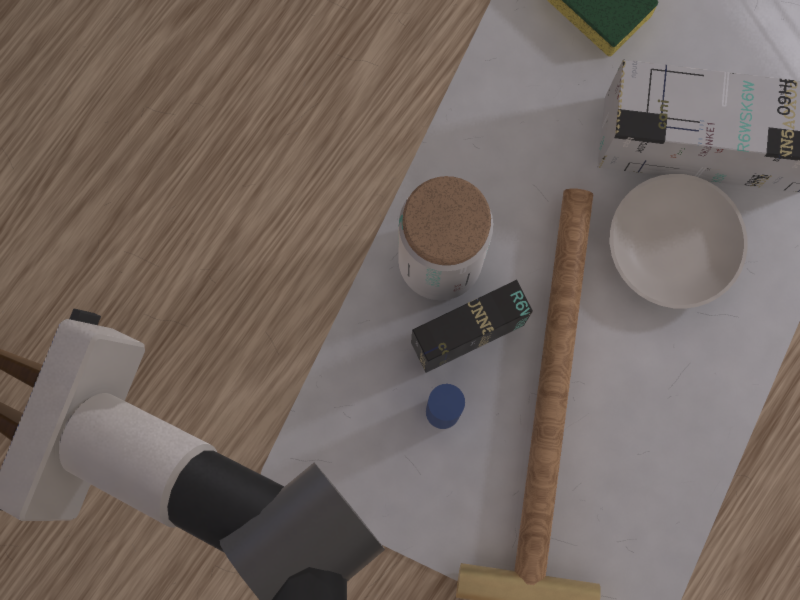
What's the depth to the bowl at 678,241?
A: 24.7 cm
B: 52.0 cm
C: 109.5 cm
C
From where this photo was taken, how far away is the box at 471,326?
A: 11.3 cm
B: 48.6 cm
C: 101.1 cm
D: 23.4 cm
C
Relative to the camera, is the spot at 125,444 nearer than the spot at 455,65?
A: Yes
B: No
A
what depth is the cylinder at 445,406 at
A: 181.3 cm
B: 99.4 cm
B
